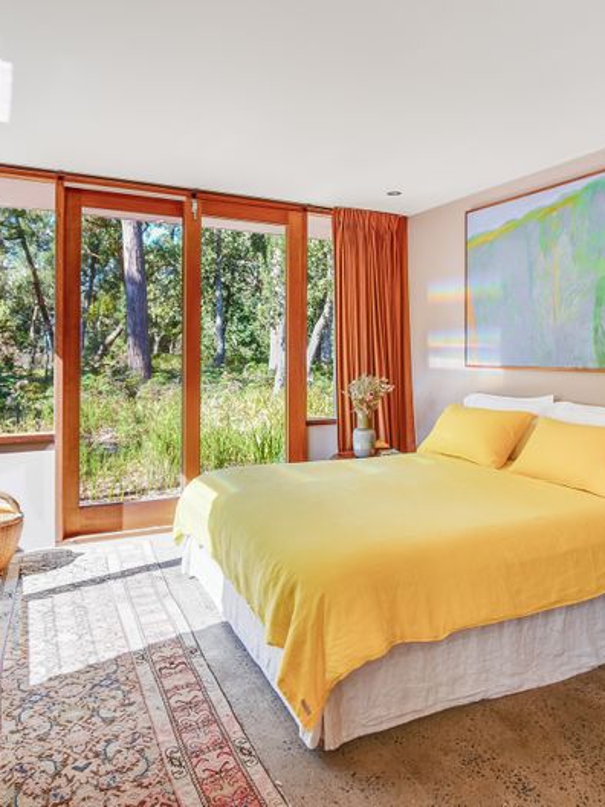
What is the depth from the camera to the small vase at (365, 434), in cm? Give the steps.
Edges: (364, 410), (363, 458)
Real span across the view ≈ 35.6 cm
Apparent span = √((364 − 363)² + (458 − 410)²) = 48 px
Focal length ≈ 580 px
Depth = focal length × real span ÷ apparent span = 580 × 35.6 ÷ 48 = 430.2 cm
